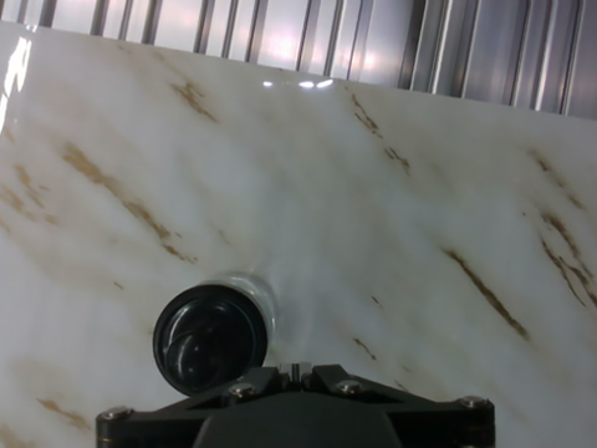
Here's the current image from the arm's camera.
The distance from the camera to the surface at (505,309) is 43.1 centimetres.
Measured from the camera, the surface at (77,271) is 43.2 centimetres away.
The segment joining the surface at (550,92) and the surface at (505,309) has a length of 17.2 centimetres.
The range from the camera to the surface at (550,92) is 43.7 centimetres.
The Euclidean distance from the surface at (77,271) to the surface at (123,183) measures 7.6 centimetres.
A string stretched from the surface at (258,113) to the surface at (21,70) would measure 18.4 centimetres.
